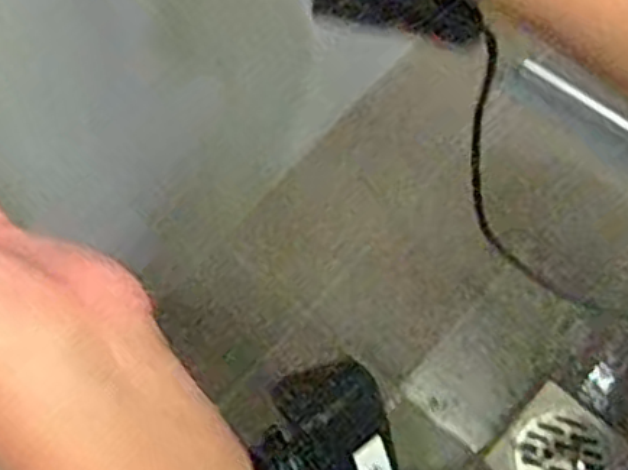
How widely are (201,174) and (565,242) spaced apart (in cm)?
34.1

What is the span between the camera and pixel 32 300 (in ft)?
0.754

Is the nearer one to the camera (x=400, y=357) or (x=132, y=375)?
(x=132, y=375)

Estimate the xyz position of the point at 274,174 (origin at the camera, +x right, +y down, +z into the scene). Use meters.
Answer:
(-0.037, -0.057, 0.834)

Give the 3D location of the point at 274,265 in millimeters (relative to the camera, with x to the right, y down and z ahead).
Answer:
(-37, 28, 824)

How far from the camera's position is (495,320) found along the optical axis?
0.830 metres

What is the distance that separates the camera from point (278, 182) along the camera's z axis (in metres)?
0.834

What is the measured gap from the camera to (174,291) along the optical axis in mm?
782

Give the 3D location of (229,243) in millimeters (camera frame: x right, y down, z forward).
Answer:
(-77, 8, 813)

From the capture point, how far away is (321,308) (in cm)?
82.1

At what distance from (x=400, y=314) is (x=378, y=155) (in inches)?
5.94

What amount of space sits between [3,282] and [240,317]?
0.575 metres

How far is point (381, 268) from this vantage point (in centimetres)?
83.7

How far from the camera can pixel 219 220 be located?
0.814 m

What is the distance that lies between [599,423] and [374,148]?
12.58 inches

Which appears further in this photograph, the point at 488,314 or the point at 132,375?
the point at 488,314

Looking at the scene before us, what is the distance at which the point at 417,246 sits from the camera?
841 millimetres

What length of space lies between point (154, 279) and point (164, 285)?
0.010m

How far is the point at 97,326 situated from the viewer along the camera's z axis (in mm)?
238

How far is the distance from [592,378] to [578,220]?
0.471 ft
